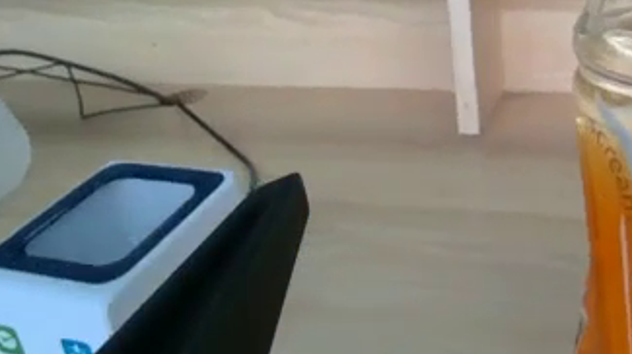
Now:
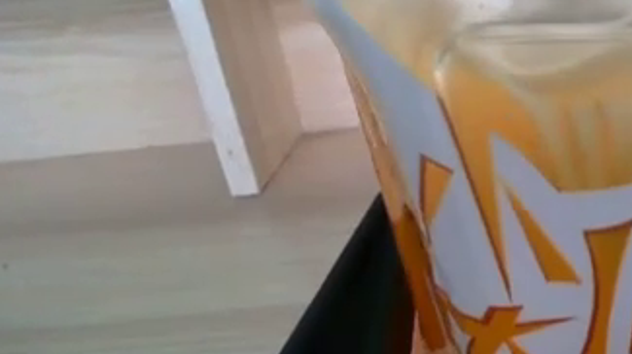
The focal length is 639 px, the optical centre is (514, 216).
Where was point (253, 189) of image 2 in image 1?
[475, 131]
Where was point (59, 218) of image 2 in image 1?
[342, 135]
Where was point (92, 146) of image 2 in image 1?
[352, 83]
